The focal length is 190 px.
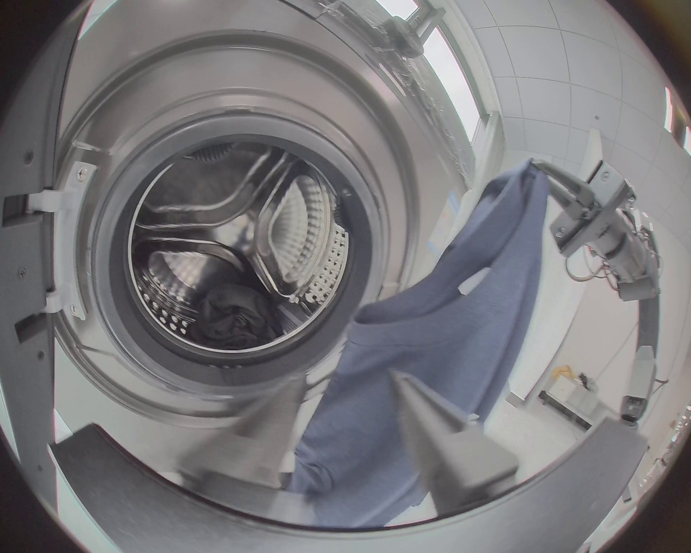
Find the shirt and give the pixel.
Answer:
(432, 346)

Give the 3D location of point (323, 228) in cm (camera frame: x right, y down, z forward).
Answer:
(-6.1, -13.6, 51.5)

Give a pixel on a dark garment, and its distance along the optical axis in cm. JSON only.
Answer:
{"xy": [233, 321], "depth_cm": 29.2}

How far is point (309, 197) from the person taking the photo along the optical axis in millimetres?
461

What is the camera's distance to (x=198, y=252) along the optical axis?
13.59 inches

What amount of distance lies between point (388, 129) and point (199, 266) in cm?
44.6

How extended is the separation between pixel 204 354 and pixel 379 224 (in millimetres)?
303

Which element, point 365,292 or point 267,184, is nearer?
point 365,292

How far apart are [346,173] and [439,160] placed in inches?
6.50

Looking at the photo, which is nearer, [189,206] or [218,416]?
[218,416]

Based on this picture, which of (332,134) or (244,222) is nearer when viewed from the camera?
(332,134)

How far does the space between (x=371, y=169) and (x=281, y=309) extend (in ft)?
1.317

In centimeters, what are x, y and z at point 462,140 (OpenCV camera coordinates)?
(20.3, -23.5, 24.3)

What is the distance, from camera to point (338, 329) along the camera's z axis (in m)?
0.278

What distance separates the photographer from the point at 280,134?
121 millimetres

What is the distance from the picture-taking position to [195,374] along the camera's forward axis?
18.2cm

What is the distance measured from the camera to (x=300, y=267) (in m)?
0.542

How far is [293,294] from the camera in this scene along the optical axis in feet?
1.808

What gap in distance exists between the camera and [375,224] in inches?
8.50
